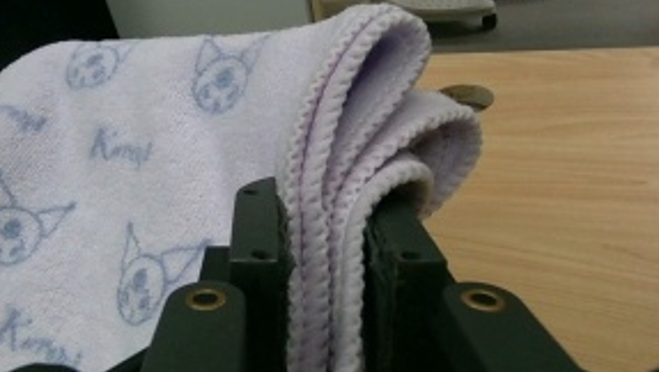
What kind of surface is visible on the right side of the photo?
It is a light wood-grain tabletop.
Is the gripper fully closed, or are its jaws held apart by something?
The jaws are partly open, closed around something held between them.
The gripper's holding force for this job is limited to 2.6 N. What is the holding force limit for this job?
2.6 N
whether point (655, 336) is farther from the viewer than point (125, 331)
Yes.
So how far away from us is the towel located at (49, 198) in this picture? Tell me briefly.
Maybe 12.2 centimetres.
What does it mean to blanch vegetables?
Boil them briefly, then cool them quickly.
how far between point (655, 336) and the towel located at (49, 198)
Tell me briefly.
It's about 25.4 centimetres.
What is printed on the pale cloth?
It has blue-grey cartoon faces with pointed ears, along with some lettering.
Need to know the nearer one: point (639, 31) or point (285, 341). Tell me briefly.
Pretty sure it's point (285, 341).
